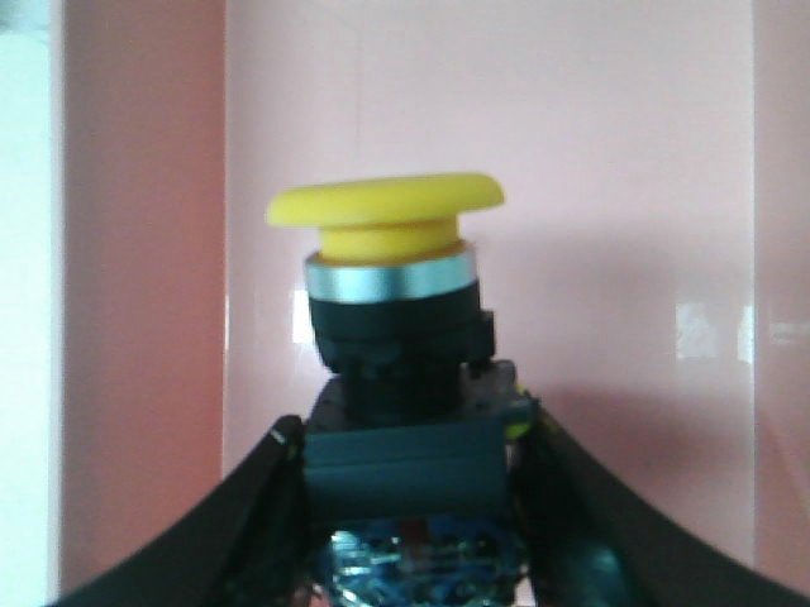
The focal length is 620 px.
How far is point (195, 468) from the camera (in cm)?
25.3
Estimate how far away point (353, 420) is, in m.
0.10
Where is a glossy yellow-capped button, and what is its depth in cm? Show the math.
Position in the image: (398, 218)
Opposite edges: (382, 178), (390, 261)
Apparent size = √((390 - 382)² + (261 - 178)²) = 83 px
Physical size ≈ 1.2 cm
Distance = focal length × physical size / apparent size = 620 × 1.2 / 83 = 9.0 cm
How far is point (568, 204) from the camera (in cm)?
25.8
